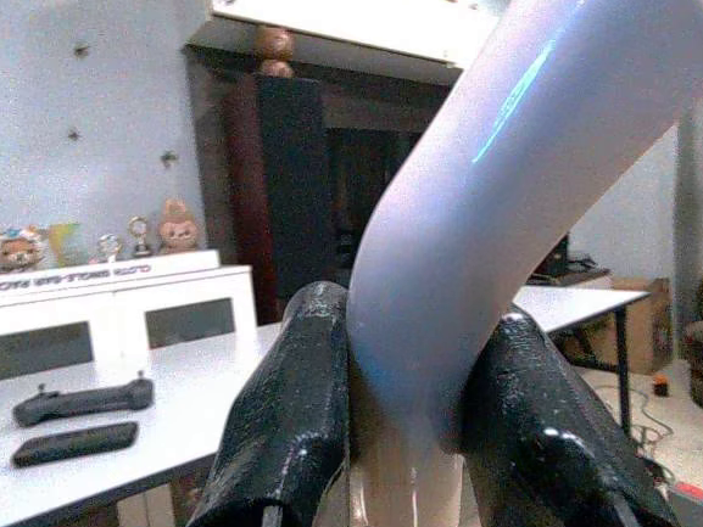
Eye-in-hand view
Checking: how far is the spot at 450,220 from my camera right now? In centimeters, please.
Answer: 6.2 cm
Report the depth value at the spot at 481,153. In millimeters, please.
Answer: 61 mm
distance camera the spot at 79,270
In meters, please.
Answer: 1.068 m
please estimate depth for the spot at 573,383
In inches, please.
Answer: 2.4 in
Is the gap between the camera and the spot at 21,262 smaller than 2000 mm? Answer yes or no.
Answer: yes
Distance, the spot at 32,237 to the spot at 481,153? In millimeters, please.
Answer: 1405 mm
